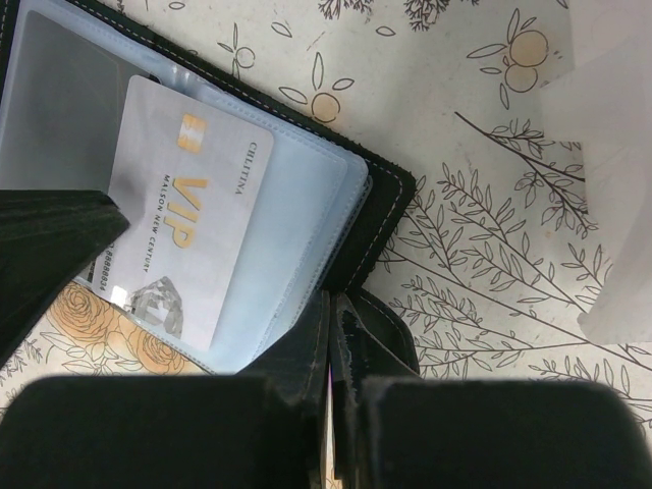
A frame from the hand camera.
Prompt: What is the distance between the camera and the spot at (352, 350) in millimeters?
Response: Around 92 mm.

Prompt: Depth of the spot at (627, 139) from the viewer in millimeters?
Response: Around 119 mm.

Prompt: Compute the depth of the spot at (82, 247) in camera coordinates. Use millimeters.
Response: Around 139 mm.

Prompt: Find the depth of the spot at (129, 75). Use millimeters.
Response: Around 148 mm.

